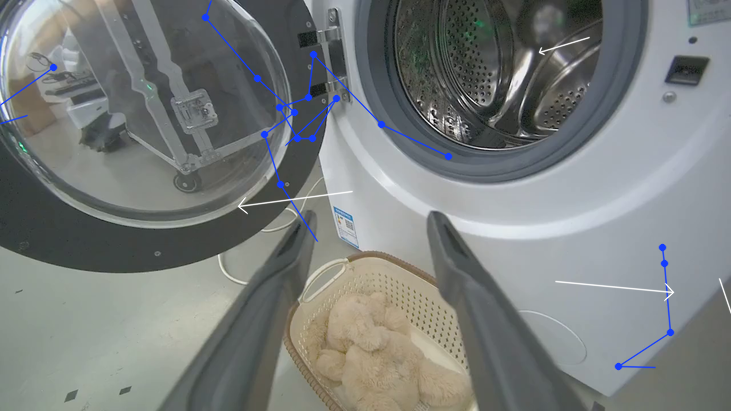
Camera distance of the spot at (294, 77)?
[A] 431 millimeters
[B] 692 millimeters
[A] 431 millimeters
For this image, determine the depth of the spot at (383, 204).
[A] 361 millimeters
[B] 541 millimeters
[B] 541 millimeters
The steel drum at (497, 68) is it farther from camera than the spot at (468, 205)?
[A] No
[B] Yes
[B] Yes
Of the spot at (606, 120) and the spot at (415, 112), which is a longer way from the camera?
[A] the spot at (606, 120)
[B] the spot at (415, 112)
[B] the spot at (415, 112)
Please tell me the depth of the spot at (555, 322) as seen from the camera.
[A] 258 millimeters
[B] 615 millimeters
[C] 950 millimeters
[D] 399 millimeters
[D] 399 millimeters
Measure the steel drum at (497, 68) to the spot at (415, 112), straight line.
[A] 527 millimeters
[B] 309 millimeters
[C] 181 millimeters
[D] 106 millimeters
[B] 309 millimeters
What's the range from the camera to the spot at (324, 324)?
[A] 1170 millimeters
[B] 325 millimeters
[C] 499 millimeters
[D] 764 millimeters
[C] 499 millimeters
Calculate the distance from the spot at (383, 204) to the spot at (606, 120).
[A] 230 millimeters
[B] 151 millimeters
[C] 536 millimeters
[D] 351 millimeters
[D] 351 millimeters
